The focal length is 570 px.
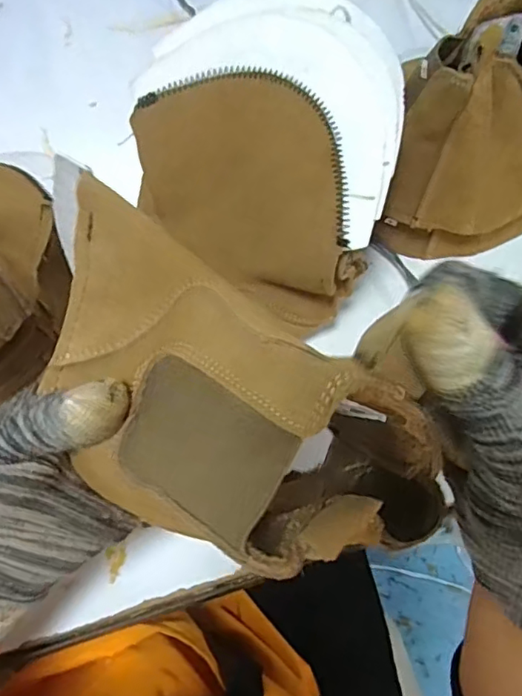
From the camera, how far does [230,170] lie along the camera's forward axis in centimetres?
37.3

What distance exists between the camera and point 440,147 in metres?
0.374

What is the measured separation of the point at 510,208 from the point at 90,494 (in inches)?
13.78

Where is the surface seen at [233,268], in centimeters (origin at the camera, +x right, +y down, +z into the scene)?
(-1.8, -5.3, 38.2)

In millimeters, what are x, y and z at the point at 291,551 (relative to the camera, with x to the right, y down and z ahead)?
(9, 62, 172)

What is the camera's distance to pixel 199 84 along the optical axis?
0.375m

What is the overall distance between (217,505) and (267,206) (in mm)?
235

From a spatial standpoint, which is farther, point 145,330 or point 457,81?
point 457,81

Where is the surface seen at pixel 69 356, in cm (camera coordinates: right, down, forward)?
(-8.1, 0.4, 24.6)

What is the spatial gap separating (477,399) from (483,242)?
1.131 feet

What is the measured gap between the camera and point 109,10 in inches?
25.74

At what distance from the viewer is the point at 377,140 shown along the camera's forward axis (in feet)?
1.127

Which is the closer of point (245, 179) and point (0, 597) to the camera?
point (0, 597)

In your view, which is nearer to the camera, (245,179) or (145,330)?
(145,330)

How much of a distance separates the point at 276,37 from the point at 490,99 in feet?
0.458

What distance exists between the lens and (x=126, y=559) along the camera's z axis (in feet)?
1.232

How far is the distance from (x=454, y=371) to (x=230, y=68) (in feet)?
0.950

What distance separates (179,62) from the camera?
1.241ft

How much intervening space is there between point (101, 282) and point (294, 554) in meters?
0.144

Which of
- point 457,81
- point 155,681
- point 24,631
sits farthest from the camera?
point 155,681

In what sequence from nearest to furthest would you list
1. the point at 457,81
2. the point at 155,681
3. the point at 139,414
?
the point at 139,414, the point at 457,81, the point at 155,681

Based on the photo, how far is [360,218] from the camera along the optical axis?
0.340 metres

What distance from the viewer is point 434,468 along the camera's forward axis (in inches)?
7.42
